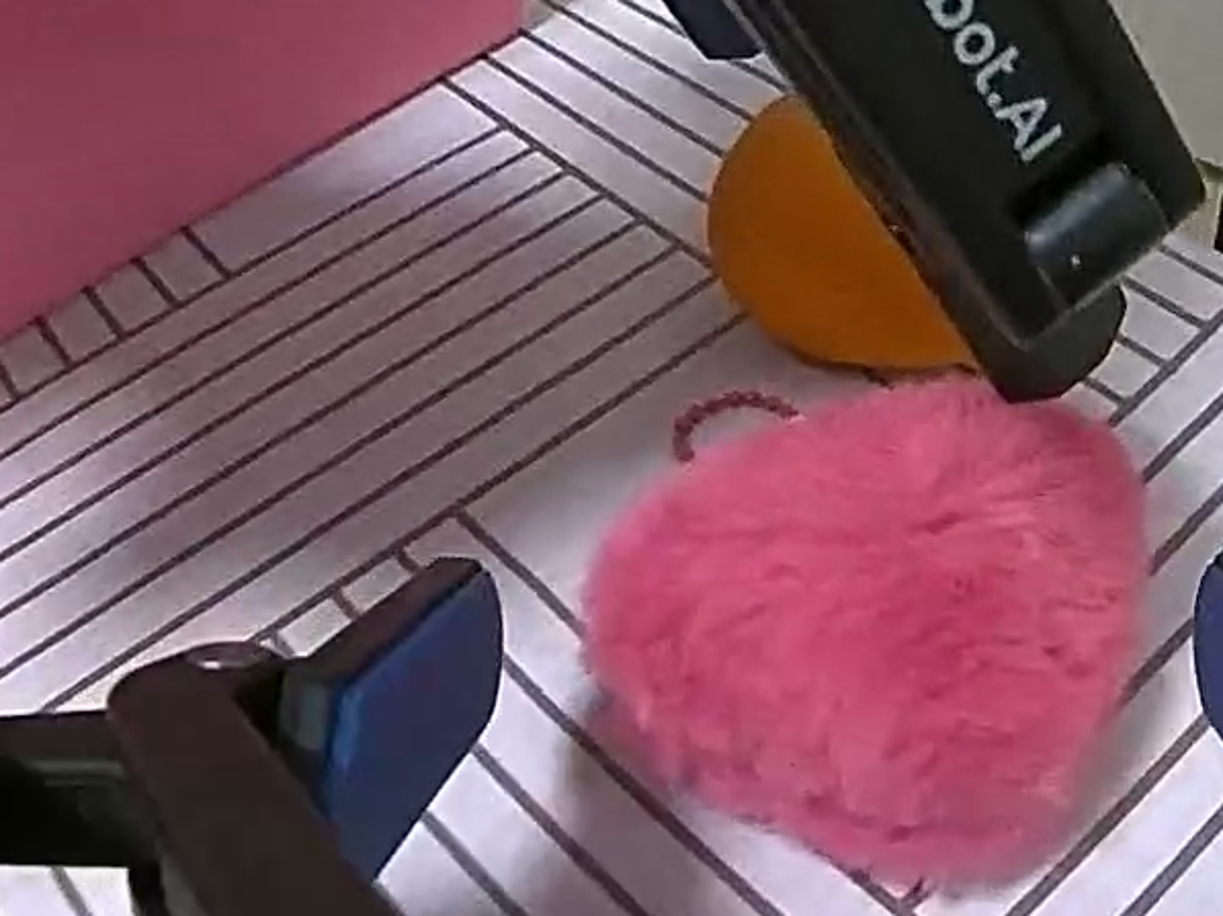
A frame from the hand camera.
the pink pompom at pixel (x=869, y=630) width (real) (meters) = 0.058
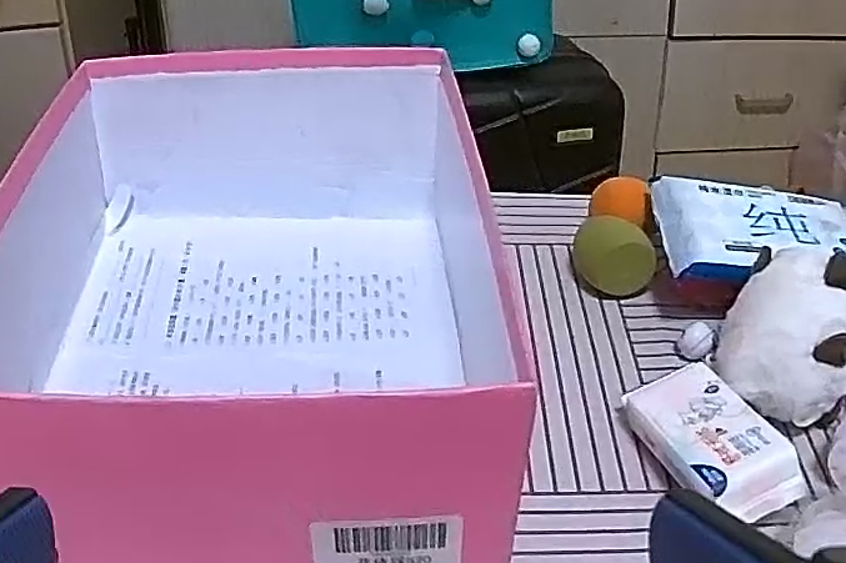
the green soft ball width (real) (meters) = 0.047
